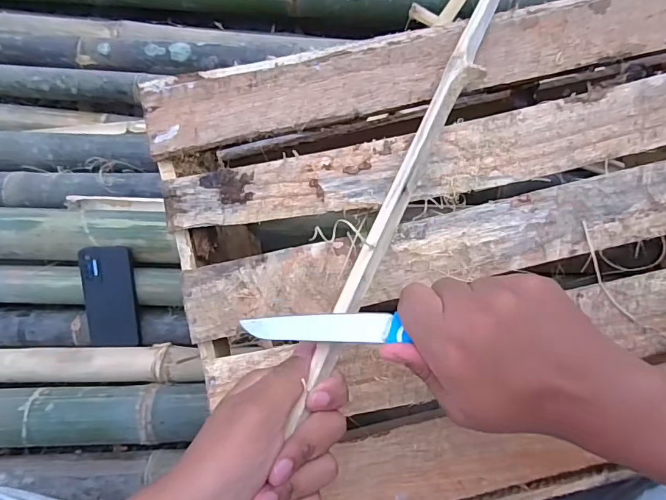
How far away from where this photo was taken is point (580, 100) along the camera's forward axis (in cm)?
37.2

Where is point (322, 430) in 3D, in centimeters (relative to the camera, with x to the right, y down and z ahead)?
(-0.6, 10.5, 27.0)

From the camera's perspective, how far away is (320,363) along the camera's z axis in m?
0.283

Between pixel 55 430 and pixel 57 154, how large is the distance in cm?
45.2

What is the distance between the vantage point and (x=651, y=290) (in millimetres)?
349

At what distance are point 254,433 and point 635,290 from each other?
0.974ft

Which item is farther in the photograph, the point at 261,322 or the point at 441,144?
the point at 441,144

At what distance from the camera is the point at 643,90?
371mm

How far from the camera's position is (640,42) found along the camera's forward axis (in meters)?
0.379

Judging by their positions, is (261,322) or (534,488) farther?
(534,488)

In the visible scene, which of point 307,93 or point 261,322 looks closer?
point 261,322

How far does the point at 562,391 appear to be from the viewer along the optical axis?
23.9cm

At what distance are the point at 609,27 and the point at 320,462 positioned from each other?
1.316 feet

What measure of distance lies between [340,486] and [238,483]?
12.6 cm

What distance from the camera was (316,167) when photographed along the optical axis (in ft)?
1.214

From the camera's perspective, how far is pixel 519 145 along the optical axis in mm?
366

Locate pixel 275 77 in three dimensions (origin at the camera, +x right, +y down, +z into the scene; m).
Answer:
(-0.047, -0.141, 0.381)

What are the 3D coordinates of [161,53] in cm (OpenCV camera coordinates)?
(-33.0, -37.9, 89.5)

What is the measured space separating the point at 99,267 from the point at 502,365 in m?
0.641

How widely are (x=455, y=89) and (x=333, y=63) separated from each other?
102mm

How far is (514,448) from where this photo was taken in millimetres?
345
